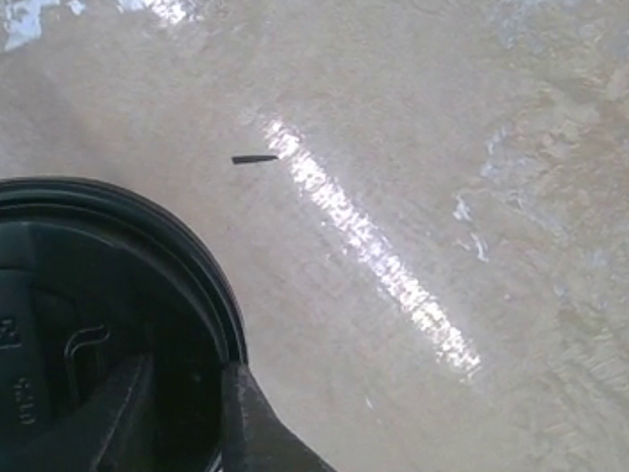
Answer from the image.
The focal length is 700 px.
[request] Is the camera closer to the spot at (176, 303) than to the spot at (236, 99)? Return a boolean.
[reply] True
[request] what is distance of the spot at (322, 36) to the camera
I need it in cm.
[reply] 25.5
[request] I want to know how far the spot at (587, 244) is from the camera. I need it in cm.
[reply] 29.0
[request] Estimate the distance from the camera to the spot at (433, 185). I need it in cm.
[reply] 27.3
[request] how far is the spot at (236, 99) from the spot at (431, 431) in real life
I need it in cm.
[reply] 15.6
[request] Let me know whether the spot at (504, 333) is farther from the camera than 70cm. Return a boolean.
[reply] False
